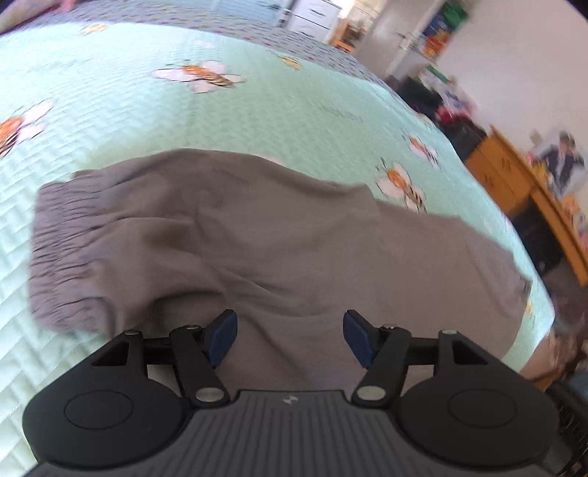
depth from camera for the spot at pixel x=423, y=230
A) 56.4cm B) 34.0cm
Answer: B
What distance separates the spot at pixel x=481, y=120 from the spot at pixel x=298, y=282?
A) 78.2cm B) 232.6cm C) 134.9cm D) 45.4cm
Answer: B
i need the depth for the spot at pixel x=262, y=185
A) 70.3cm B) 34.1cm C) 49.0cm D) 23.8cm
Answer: D
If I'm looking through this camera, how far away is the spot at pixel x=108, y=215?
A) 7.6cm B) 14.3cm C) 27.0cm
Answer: B
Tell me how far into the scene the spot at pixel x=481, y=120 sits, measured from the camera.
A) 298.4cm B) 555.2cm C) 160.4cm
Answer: C
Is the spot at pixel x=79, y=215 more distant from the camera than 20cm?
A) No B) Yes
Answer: A
